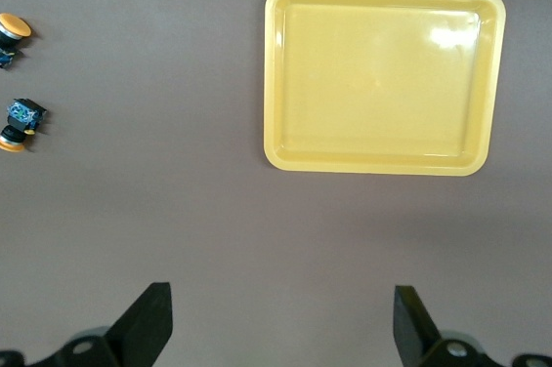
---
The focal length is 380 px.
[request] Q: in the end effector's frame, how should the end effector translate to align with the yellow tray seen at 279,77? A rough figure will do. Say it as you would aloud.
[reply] thirty-one millimetres left / one hundred twenty-eight millimetres up
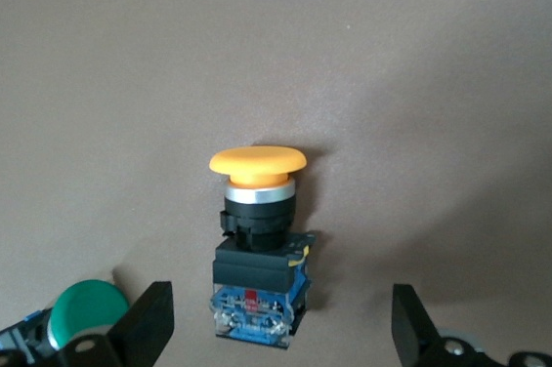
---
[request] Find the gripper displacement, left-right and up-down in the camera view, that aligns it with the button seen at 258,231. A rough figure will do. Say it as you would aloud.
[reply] ten millimetres left / thirty-one millimetres up
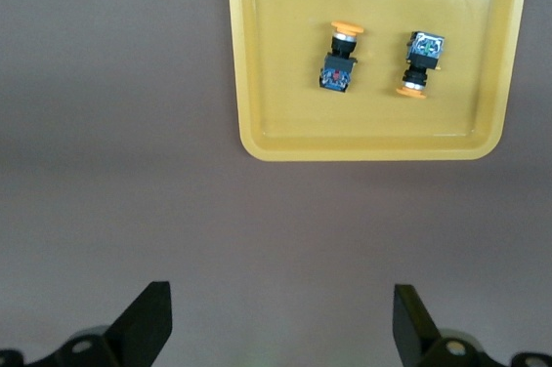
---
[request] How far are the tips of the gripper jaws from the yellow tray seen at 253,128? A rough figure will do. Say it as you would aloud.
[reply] three hundred forty-seven millimetres
